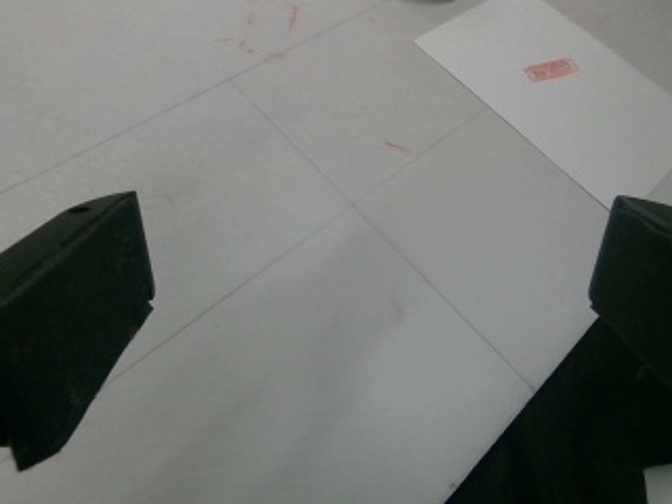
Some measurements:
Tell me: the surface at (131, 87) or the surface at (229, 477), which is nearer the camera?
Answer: The surface at (229, 477)
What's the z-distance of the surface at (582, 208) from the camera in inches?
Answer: 8.7 inches
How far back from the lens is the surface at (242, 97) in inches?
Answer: 8.8 inches
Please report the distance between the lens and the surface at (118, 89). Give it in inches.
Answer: 8.5 inches
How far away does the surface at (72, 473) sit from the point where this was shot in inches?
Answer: 5.8 inches
